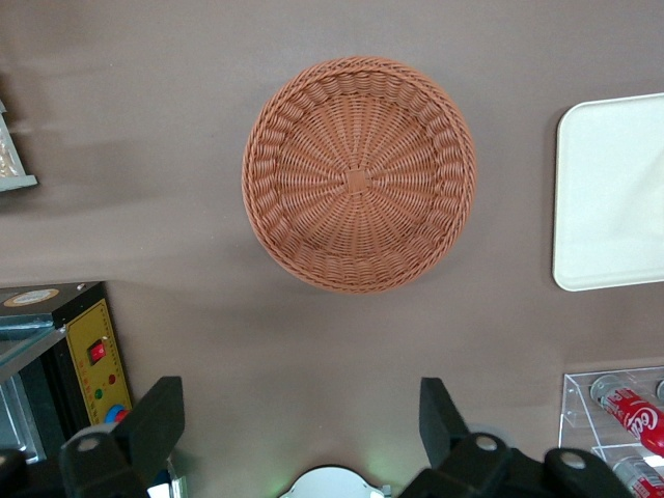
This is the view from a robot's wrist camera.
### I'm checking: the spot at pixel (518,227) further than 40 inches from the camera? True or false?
false

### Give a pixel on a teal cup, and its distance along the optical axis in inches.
The camera can't see the teal cup from here.

